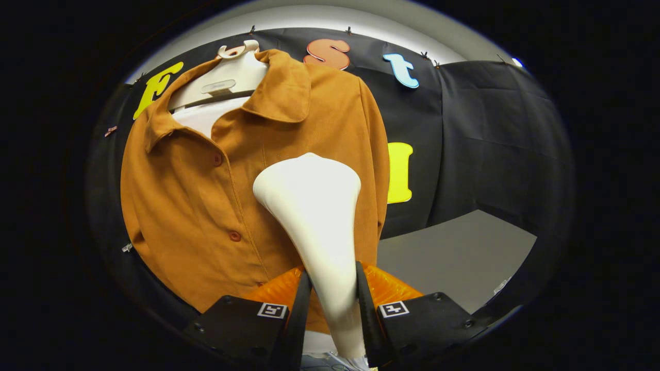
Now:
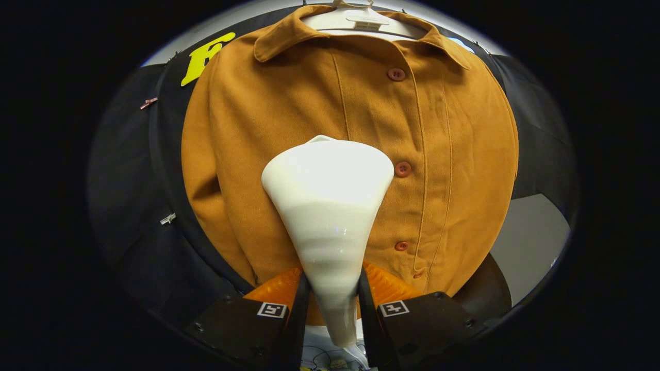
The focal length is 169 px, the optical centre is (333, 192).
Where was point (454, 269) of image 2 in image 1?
hidden
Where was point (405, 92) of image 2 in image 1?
[221, 174]
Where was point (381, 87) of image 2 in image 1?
[206, 175]
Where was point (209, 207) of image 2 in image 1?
[142, 248]
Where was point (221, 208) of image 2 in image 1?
[149, 250]
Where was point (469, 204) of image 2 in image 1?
hidden
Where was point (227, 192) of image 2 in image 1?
[148, 242]
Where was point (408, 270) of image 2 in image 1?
hidden
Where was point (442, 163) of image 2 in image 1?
[260, 229]
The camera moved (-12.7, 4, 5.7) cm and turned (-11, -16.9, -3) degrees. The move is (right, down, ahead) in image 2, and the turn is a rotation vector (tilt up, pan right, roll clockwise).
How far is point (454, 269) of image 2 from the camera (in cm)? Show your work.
In image 1: hidden, so can't triangulate
Depth ≈ 17.5 cm
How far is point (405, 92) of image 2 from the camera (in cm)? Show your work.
In image 1: (221, 174)
Lens distortion: too large to triangulate
Depth ≈ 10.8 cm
